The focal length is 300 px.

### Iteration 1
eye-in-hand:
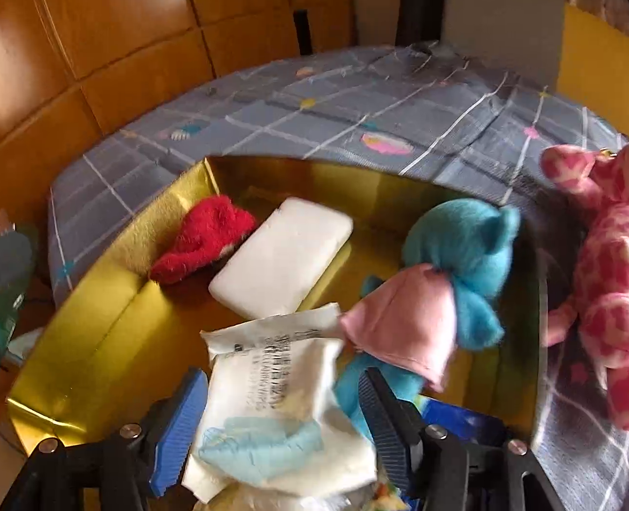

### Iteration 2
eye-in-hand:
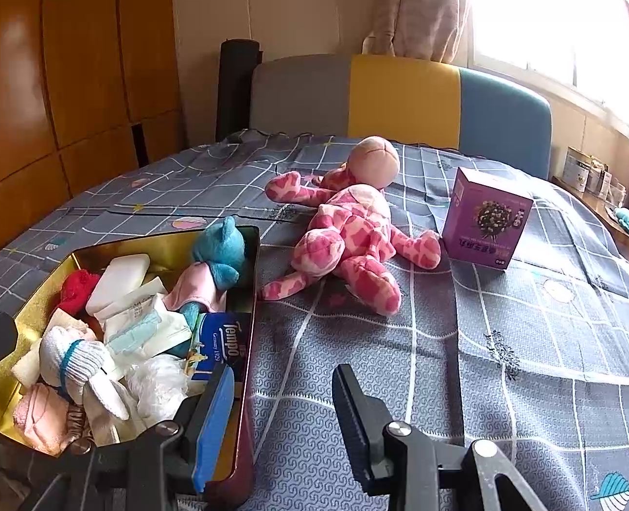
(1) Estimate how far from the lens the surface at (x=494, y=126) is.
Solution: 0.797 m or so.
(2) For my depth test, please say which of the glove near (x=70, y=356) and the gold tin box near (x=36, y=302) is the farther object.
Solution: The gold tin box is the farther one.
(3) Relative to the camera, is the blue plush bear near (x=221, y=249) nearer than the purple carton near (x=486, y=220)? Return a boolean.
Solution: true
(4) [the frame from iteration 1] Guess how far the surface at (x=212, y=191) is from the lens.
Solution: About 0.266 m from the camera.
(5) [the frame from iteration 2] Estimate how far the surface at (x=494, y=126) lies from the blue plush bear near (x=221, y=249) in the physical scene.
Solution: Estimated: 0.969 m.
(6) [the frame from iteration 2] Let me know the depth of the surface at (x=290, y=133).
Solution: 1.001 m or so.
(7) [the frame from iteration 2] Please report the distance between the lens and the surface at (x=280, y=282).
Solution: Estimated at 0.296 m.
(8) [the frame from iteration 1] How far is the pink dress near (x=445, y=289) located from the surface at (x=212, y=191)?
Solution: Straight line: 0.220 m.
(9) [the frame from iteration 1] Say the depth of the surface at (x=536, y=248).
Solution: The depth is 0.142 m.
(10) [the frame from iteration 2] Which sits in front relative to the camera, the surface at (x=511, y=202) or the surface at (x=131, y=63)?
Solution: the surface at (x=511, y=202)
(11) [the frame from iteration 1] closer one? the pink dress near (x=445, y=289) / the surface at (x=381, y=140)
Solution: The nearer one is the pink dress near (x=445, y=289).
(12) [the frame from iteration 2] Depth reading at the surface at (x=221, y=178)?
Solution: Close to 0.627 m.
